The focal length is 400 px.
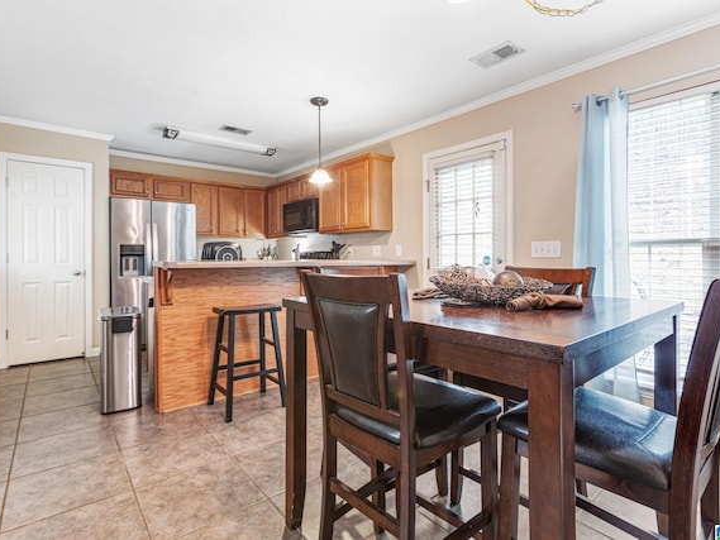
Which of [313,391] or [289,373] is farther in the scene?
[313,391]

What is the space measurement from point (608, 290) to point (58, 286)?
193 inches

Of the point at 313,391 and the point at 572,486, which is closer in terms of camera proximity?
the point at 572,486

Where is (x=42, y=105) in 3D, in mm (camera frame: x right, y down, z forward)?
(-2792, -1446, 3454)

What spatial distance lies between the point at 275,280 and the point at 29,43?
2.20m

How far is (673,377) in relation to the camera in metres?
1.52

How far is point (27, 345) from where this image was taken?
3888 millimetres

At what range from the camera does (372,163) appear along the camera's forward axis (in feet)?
13.8

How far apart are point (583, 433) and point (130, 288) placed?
4551mm

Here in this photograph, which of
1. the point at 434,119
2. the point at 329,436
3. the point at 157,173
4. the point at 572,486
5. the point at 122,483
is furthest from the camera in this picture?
the point at 157,173

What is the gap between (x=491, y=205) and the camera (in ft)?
11.4

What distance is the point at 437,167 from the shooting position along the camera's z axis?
3.87 meters

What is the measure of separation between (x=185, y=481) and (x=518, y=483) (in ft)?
4.96

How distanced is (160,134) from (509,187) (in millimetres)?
3611

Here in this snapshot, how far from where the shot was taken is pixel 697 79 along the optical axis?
2.38 meters

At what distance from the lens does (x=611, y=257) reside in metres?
2.62

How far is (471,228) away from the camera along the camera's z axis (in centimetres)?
361

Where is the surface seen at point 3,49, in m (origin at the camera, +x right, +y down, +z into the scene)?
(-2.33, -1.44, 2.56)

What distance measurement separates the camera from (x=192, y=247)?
491 cm

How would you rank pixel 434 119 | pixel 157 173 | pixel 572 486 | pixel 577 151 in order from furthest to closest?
pixel 157 173 > pixel 434 119 > pixel 577 151 > pixel 572 486

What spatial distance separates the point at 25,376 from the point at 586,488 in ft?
14.3

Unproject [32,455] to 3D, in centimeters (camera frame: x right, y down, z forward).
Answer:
(-175, 99, 210)

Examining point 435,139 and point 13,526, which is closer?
point 13,526
